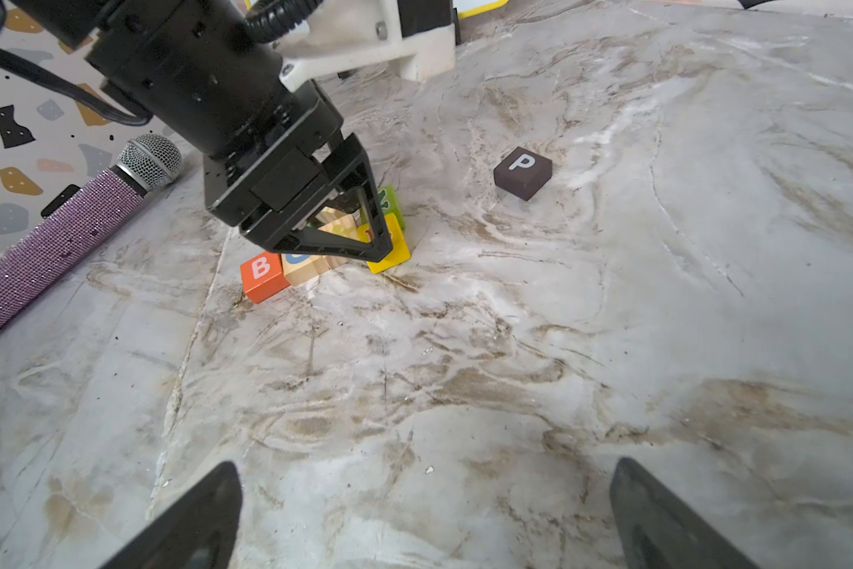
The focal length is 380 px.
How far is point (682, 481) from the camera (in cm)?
15.6
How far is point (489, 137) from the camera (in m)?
0.315
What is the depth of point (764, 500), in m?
0.146
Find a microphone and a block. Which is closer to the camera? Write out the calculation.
Microphone: pixel (105, 203), depth: about 35.9 cm
Block: pixel (522, 173), depth: about 26.0 cm
Comparison: 26.0 < 35.9
Closer to the camera: block
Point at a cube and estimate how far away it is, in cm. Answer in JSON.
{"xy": [403, 257], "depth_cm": 25.9}
